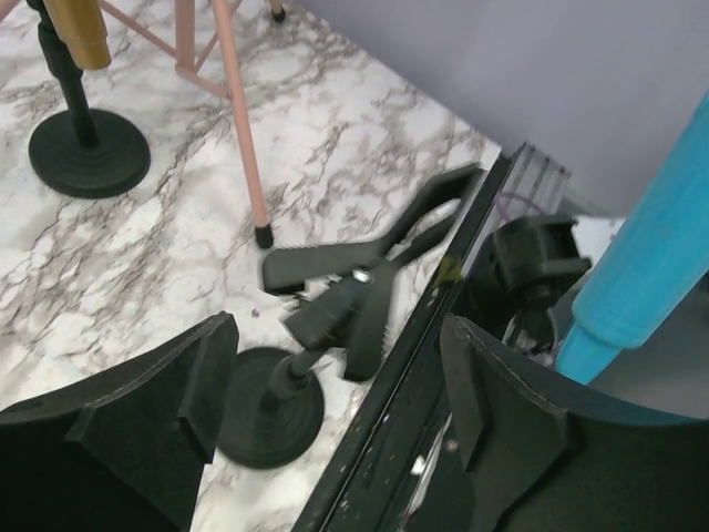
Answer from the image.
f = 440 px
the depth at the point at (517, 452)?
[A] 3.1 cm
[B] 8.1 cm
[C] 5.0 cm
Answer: B
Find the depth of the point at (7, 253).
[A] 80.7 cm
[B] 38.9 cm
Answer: B
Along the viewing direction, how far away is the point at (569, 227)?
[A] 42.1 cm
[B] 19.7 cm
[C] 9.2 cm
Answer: A
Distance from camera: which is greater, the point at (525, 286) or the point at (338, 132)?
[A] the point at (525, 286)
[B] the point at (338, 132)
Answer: B
